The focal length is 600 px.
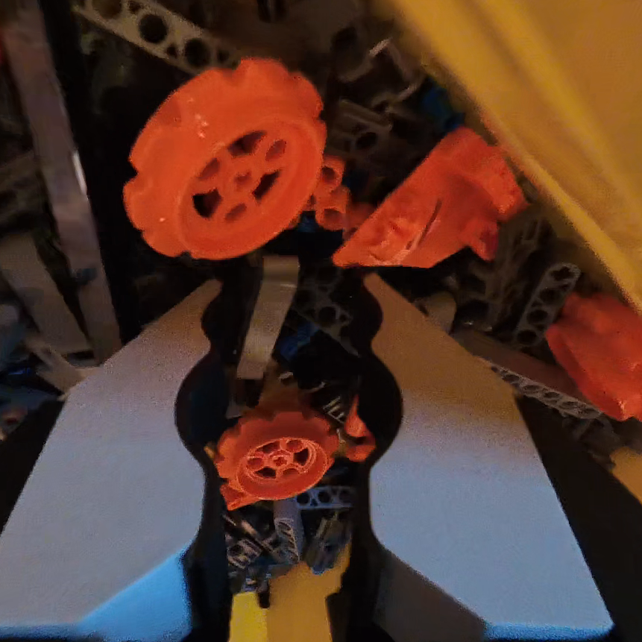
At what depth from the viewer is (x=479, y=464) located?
83 mm

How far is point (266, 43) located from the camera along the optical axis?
0.115 m

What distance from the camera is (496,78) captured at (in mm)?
69

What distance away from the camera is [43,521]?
2.87 inches

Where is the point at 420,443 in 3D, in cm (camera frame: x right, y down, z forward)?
(1.4, 1.8, 8.6)

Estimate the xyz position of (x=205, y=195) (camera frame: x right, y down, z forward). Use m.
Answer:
(-0.021, -0.022, 0.107)

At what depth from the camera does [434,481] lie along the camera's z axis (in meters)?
0.080

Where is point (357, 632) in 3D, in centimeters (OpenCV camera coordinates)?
(1.3, 11.5, 21.8)

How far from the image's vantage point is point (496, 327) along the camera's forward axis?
0.163 meters

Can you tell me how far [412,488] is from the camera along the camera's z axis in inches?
3.11

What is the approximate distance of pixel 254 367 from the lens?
14.0 centimetres

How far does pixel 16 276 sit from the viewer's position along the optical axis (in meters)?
0.110
